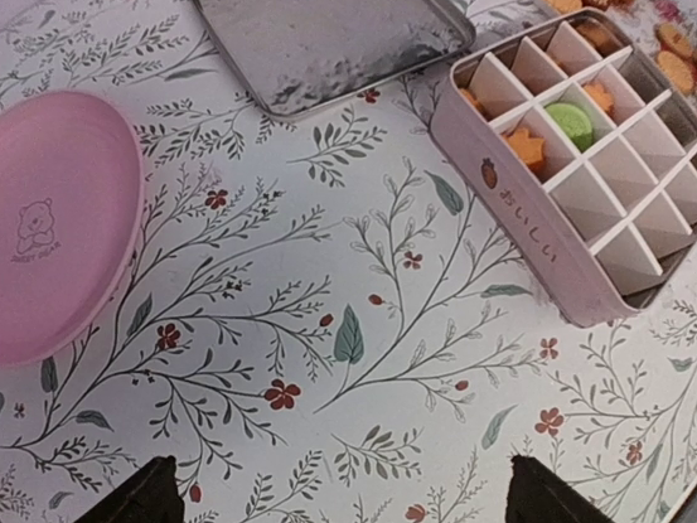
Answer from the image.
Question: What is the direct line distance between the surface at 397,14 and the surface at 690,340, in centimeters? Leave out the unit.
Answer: 34.3

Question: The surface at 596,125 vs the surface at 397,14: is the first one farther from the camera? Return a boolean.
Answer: False

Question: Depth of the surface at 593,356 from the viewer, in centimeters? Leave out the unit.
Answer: 24.5

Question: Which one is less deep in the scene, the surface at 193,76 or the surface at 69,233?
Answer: surface at 69,233

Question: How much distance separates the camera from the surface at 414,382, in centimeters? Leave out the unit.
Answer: 23.7

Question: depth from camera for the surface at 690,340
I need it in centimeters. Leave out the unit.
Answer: 25.0

